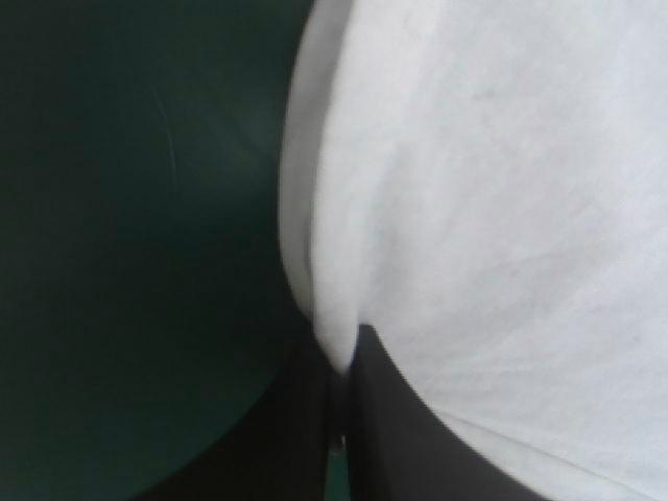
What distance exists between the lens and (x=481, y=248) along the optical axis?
115 mm

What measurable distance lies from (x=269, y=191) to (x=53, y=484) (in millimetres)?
98

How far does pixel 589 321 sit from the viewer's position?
0.402 feet

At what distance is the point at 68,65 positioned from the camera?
0.307 ft

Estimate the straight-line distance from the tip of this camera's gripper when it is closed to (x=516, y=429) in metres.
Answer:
0.047

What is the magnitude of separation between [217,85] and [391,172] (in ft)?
0.124

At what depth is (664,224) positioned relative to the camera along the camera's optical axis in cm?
11.7

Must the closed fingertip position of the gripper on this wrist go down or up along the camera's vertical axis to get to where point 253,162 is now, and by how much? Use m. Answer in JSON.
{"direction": "up", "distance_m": 0.045}

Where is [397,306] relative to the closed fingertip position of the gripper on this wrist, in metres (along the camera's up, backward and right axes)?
(0.014, 0.008, 0.013)

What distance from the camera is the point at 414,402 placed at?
85 millimetres

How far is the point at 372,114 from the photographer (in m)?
0.100

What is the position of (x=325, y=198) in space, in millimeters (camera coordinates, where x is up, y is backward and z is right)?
(5, -102, -2)

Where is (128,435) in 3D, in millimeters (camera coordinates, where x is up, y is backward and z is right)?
(-50, -125, -49)

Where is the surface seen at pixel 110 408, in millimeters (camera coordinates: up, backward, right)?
(-43, -122, -52)

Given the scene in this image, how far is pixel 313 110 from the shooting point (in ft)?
0.321

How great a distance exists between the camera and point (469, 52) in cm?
9.9

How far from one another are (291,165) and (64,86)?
0.143ft

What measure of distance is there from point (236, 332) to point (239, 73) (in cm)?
5.5

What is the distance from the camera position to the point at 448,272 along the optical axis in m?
0.115

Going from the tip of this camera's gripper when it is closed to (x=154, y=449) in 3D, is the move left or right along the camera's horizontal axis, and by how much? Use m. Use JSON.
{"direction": "left", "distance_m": 0.045}

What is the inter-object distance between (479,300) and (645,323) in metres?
0.042

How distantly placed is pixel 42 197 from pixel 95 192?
0.036ft
